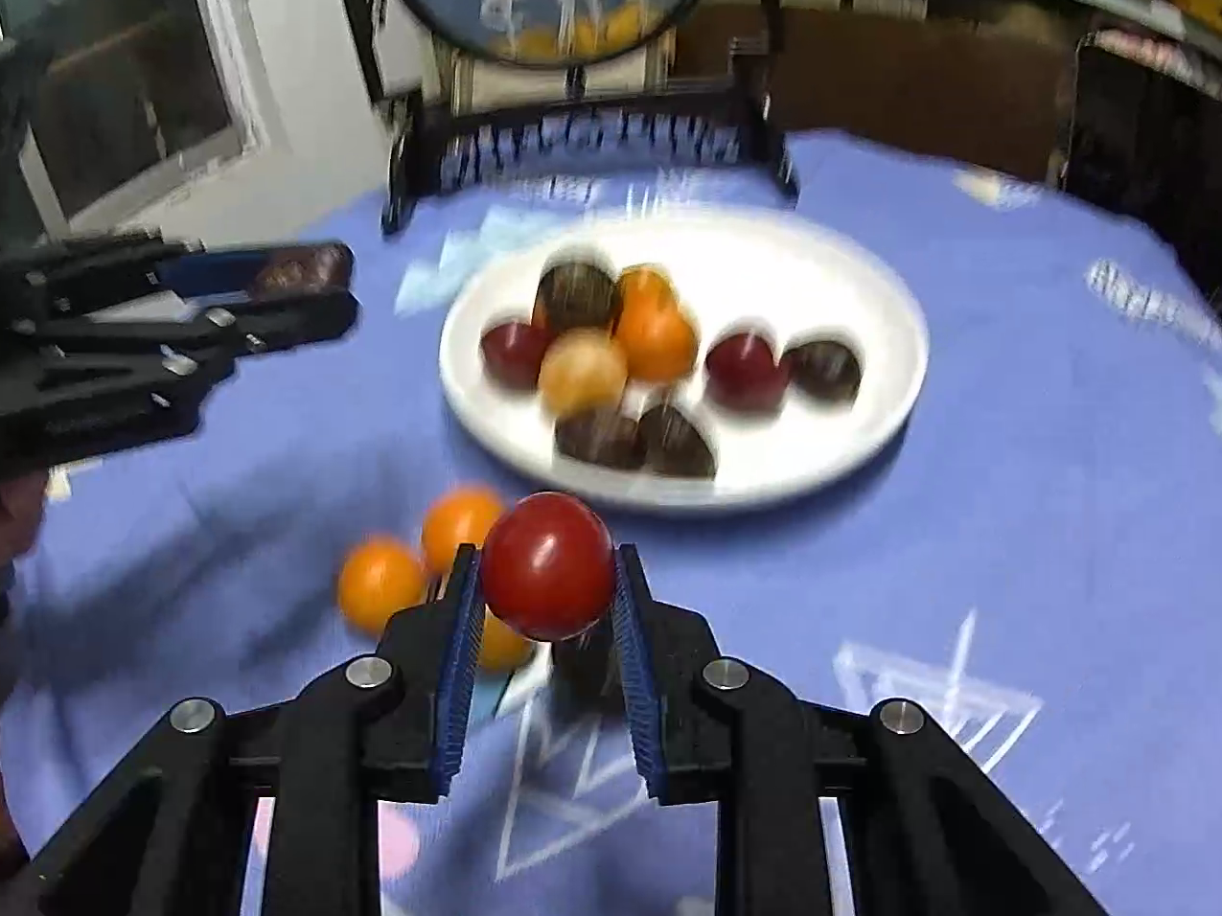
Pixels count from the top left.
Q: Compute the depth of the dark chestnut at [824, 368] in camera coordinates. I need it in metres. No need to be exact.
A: Its depth is about 0.26 metres.
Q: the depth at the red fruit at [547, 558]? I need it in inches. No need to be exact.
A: Roughly 4 inches.
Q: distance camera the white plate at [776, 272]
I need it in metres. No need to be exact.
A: The white plate at [776, 272] sits about 0.35 metres away.
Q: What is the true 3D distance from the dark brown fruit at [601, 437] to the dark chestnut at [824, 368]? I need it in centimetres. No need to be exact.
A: 11 centimetres
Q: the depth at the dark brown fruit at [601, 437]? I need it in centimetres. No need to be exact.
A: 24 centimetres, roughly.
